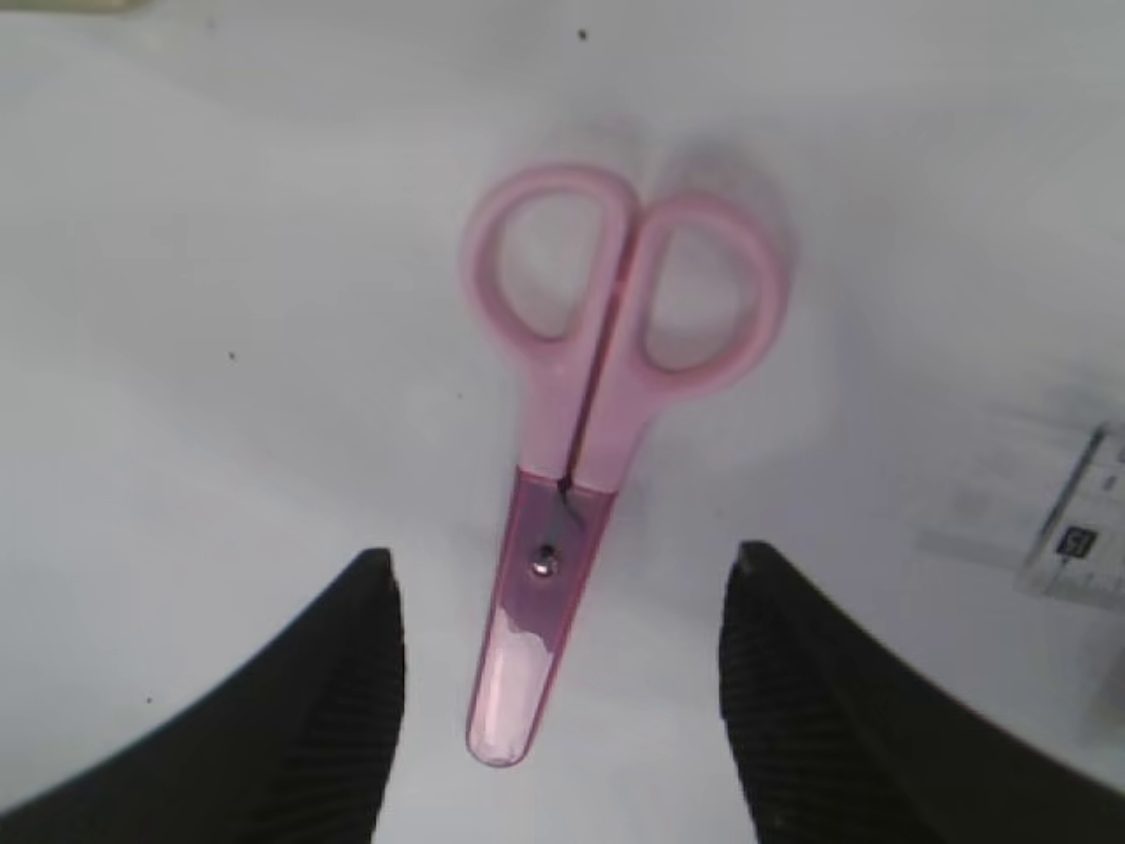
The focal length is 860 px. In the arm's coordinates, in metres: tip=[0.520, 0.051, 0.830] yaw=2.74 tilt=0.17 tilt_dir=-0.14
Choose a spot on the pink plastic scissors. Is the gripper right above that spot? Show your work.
Pink plastic scissors: pixel (587, 424)
Going straight down, the gripper lands at: (589, 435)
Gap right in the picture ≈ 0.000 m
Gap up in the picture ≈ 0.002 m
Picture right, in the arm's axes = (cos(yaw), sin(yaw)) = (cos(2.74), sin(2.74)) = (-0.920, 0.391)
Picture up, in the arm's axes = (-sin(yaw), cos(yaw)) = (-0.391, -0.920)
Move = gap right * picture right + gap up * picture up = 0.000 * (-0.920, 0.391) + 0.002 * (-0.391, -0.920) = (-0.001, -0.002) m
Goal = tip + move = (0.520, 0.051) + (-0.001, -0.002) = (0.519, 0.049) m
Length of the move = sqrt((-0.001)^2 + (-0.002)^2) = 0.002 m
Lined up (within 0.02 m)? 0.002 < 0.02, so yes
